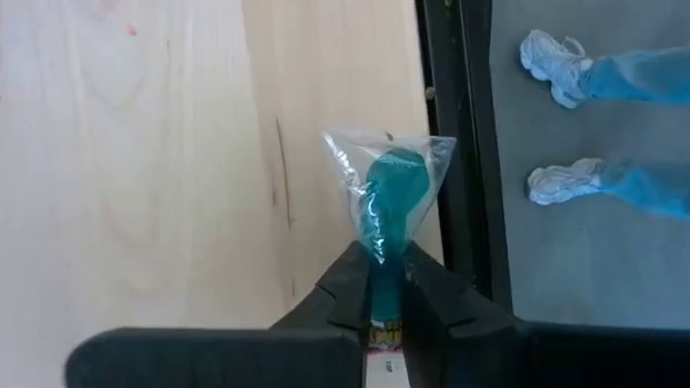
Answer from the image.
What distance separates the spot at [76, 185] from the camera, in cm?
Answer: 9.6
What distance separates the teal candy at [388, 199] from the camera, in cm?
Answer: 9.4
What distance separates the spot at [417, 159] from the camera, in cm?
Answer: 9.8
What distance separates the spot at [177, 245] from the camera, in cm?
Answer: 10.1
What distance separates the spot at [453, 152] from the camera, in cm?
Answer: 11.1
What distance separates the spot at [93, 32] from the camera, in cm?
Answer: 9.5
